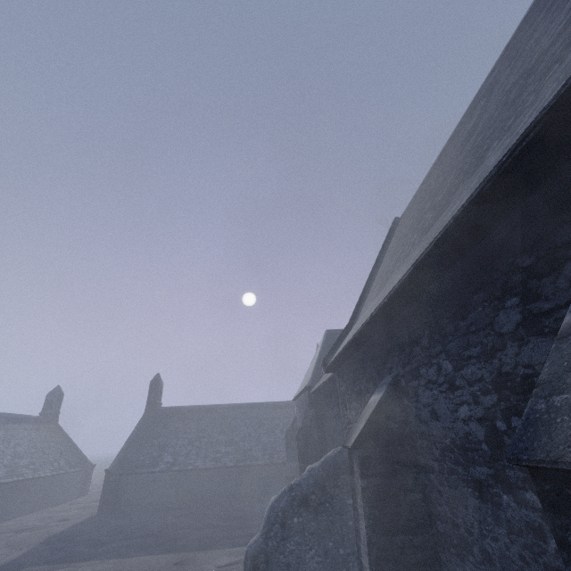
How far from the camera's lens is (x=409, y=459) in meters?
4.76

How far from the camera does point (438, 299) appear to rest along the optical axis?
405cm

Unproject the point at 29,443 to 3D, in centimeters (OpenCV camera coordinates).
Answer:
(-2788, 1727, 3114)

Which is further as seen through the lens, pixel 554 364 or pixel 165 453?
pixel 165 453

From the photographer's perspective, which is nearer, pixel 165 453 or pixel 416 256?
pixel 416 256

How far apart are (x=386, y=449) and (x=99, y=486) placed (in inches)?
2199

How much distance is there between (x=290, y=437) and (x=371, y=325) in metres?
19.7

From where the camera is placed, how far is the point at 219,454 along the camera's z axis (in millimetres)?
28547

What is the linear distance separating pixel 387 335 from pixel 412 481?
2439mm

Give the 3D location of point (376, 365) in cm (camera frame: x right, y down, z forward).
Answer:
(201, 177, 634)

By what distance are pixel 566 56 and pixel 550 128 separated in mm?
1940

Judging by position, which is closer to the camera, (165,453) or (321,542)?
(321,542)

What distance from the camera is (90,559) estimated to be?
48.0ft

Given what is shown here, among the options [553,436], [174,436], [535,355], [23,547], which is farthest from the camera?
[174,436]

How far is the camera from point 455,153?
691 centimetres

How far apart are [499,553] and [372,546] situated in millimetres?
1809

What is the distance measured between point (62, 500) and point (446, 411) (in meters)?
44.8

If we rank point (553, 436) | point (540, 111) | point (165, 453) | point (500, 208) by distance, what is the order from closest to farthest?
1. point (553, 436)
2. point (540, 111)
3. point (500, 208)
4. point (165, 453)

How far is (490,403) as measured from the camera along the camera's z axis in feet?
10.4

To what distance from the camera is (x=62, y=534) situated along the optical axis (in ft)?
63.3

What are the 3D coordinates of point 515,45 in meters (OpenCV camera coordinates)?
(4.85, -5.06, 6.03)

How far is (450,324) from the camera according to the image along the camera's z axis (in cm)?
381

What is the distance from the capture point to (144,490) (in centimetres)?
2611
